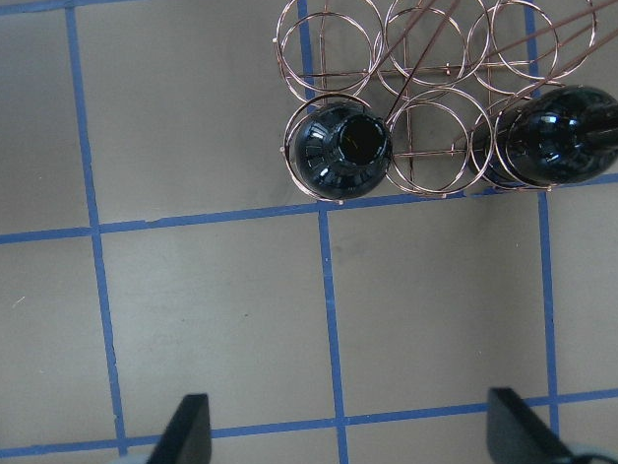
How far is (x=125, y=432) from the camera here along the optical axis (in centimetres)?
50.7

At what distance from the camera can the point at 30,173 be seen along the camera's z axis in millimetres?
486

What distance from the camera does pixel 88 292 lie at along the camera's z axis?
49.6cm

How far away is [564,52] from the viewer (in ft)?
1.557

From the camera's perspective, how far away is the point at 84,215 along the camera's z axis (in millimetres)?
489

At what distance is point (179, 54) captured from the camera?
0.476 metres

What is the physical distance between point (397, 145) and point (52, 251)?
0.387 metres

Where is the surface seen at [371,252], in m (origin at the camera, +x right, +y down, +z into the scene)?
(0.067, 0.022, 0.490)

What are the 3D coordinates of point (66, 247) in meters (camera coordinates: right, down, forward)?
(-0.261, 0.017, 0.492)

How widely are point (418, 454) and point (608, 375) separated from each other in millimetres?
229

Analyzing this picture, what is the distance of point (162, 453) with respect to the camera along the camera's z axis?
0.111 metres

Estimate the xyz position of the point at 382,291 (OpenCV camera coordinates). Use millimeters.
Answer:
(80, 64, 493)

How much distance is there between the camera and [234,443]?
0.508 metres

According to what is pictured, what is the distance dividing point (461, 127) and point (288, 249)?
0.735 feet

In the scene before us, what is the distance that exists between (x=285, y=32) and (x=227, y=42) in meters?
0.062

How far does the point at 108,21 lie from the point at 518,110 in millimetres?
411

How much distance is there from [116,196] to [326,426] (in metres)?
0.339

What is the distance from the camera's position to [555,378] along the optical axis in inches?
19.68
